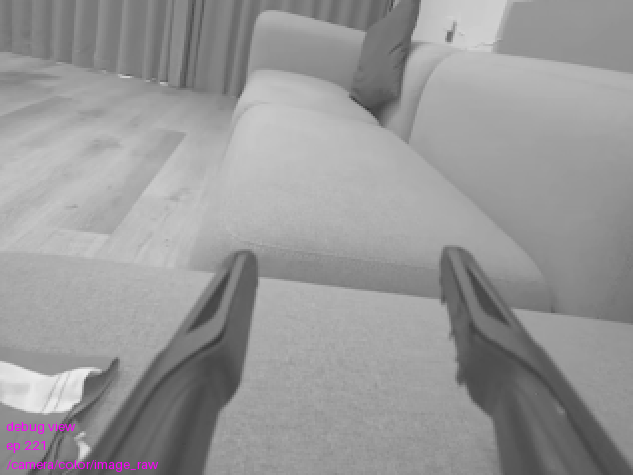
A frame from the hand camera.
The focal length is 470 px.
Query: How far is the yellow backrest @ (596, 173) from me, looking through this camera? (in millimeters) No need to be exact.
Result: 732 mm
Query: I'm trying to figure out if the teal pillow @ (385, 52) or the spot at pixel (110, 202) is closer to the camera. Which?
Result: The spot at pixel (110, 202)
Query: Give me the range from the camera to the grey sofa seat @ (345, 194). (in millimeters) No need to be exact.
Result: 807 mm
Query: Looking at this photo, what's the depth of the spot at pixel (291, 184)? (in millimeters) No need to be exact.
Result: 813 mm
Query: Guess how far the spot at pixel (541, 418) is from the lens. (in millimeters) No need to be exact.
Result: 64 mm
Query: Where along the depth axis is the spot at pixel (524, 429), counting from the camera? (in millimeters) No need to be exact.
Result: 65 mm
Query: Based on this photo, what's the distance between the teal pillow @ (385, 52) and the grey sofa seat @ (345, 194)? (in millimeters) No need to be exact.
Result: 1264 mm
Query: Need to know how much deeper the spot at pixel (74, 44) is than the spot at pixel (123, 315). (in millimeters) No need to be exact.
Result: 3029 mm
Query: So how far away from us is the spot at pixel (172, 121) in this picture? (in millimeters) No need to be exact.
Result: 2551 mm
